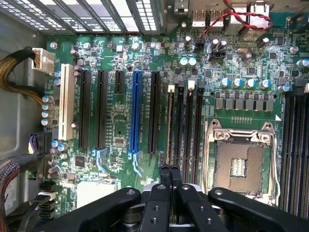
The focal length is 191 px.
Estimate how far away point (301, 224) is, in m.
0.07
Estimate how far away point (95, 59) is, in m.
0.22
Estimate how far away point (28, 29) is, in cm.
20.8
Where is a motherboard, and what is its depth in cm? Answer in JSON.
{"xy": [120, 121], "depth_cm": 22.0}
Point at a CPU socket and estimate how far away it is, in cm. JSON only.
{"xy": [240, 167], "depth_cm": 20.5}
